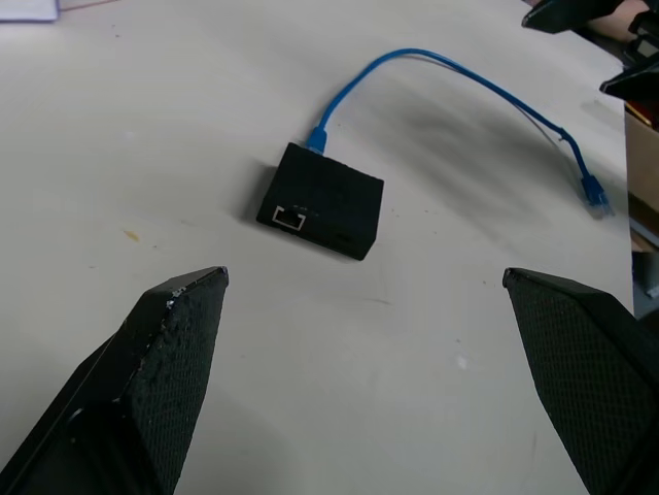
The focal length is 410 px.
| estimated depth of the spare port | 185 mm. |
